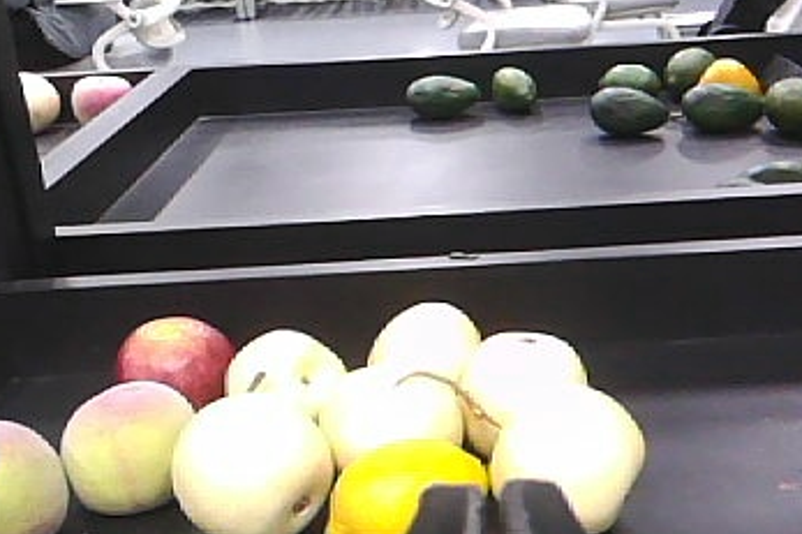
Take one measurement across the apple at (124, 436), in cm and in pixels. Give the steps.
Actual span ≈ 7.8 cm
Edge pixels: (105, 514), (138, 382)
Span in the image = sqrt((138 - 105)^2 + (514 - 382)^2) = 136 px
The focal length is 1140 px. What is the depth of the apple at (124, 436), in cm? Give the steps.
Distance = focal length * actual span / span in the image = 1140 * 7.8 / 136 = 65.4 cm
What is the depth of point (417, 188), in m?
1.233
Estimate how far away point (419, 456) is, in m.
0.602
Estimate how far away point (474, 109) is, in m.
1.574
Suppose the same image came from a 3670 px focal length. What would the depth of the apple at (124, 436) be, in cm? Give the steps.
Distance = focal length * actual span / span in the image = 3670 * 7.8 / 136 = 210.5 cm
